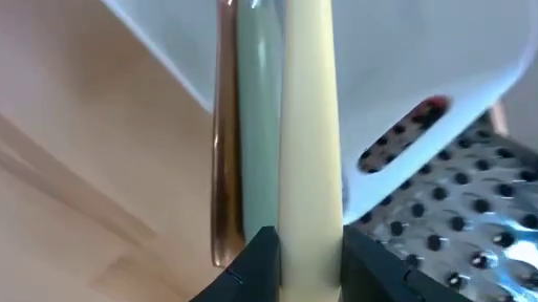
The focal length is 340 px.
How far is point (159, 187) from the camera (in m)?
0.210
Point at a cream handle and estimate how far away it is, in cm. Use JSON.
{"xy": [309, 166], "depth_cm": 9.6}
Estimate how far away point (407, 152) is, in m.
0.168
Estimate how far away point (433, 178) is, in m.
0.166
